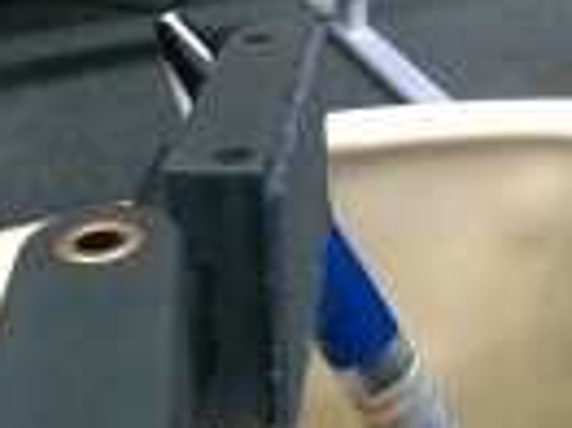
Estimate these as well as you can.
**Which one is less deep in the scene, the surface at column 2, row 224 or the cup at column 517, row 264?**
The cup at column 517, row 264

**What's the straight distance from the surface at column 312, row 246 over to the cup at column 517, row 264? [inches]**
3.1in

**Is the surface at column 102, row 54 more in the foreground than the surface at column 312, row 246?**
No

